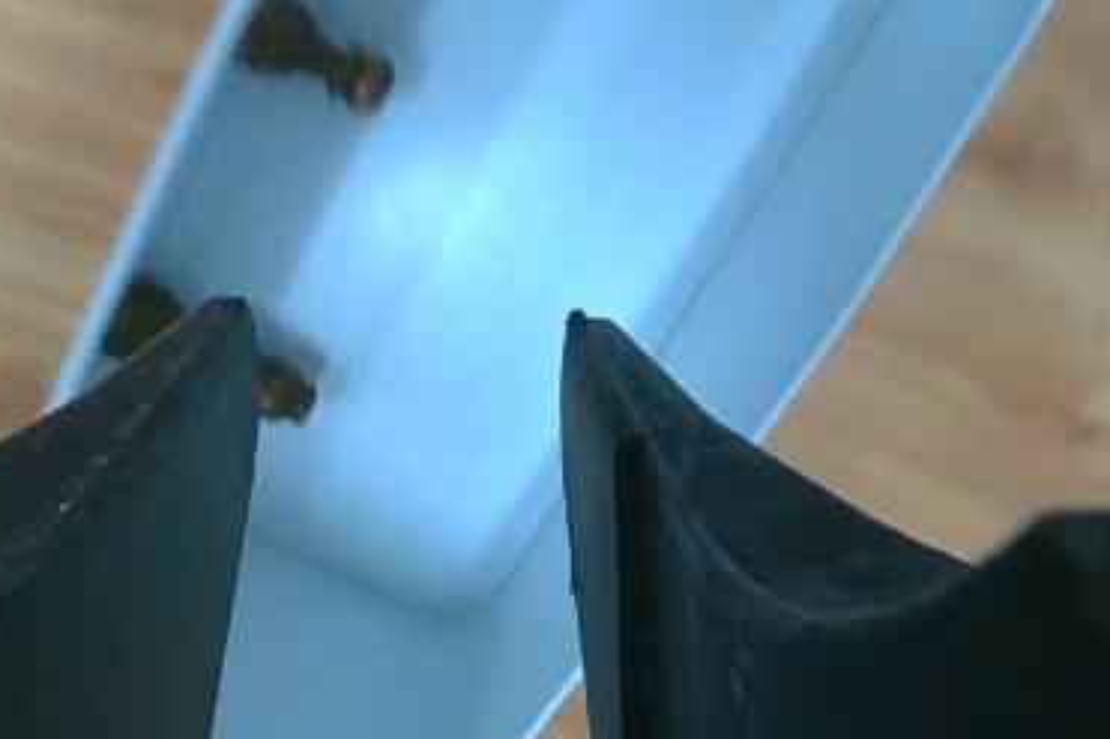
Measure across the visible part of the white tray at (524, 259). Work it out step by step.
Physical size ≈ 12.2 cm
Opposite edges: (195, 69), (780, 408)
Apparent size = √((780 − 195)² + (408 − 69)²) = 676 px
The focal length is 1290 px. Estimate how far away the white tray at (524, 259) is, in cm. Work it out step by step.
Distance = focal length × physical size ÷ apparent size = 1290 × 12.2 ÷ 676 = 23.3 cm
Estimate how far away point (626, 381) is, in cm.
11.4
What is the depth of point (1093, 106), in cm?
23.8
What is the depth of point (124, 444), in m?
0.100
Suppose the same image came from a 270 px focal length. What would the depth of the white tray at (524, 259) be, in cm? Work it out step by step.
Distance = focal length × physical size ÷ apparent size = 270 × 12.2 ÷ 676 = 4.9 cm
